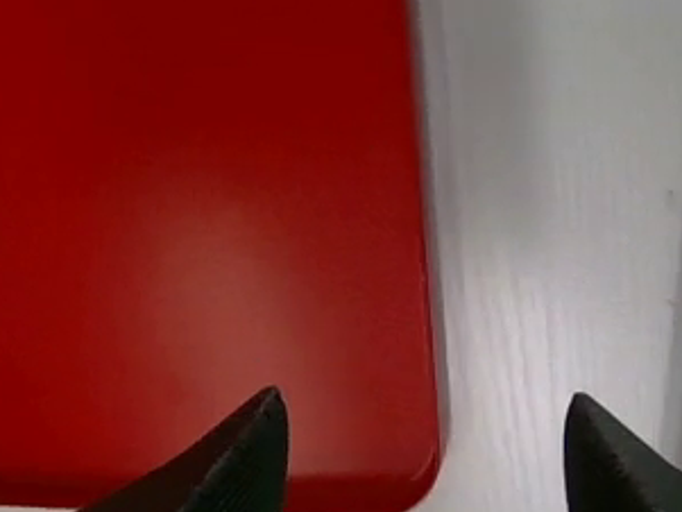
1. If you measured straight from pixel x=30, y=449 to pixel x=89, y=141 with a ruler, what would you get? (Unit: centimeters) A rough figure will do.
about 11 centimeters
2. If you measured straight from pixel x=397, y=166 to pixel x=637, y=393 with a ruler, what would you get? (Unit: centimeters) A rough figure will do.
about 9 centimeters
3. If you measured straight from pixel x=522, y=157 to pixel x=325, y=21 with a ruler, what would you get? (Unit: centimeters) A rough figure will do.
about 6 centimeters
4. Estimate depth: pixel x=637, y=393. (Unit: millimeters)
about 240 millimeters
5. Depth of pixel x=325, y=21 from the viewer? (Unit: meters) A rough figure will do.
about 0.24 meters
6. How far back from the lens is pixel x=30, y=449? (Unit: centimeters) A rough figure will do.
about 30 centimeters
